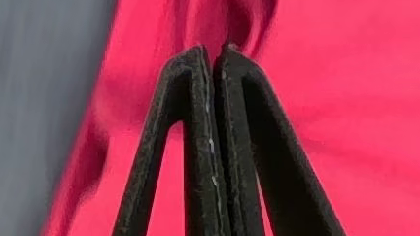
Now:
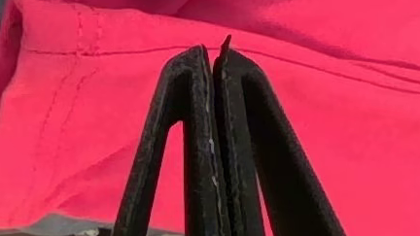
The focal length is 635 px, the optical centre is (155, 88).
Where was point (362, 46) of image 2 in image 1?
[390, 155]
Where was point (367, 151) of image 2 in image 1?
out of view
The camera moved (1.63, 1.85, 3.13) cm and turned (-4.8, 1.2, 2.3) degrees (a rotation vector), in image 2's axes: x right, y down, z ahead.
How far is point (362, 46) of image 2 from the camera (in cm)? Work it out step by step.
Same point in image 1: (390, 155)
Lens distortion: small
Corrected for the turn = (390, 155) rotated by (4.8, -1.2, -2.3) degrees = (375, 92)
Disparity in y = 92 - 46 = 46 px
Pixels from centre = 92 - 88 = 4 px
Depth = (focal length * move down - pixels from centre * move ahead) / disparity = (635 * 1.85 - 4 * 3.13) / 46 = (1174.75 - 12.52) / 46 = 1162.23 / 46 = 25.3 cm
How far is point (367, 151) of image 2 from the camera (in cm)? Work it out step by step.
Same point in image 1: out of view, so can't triangulate
Depth by eye ≈ 25.2 cm
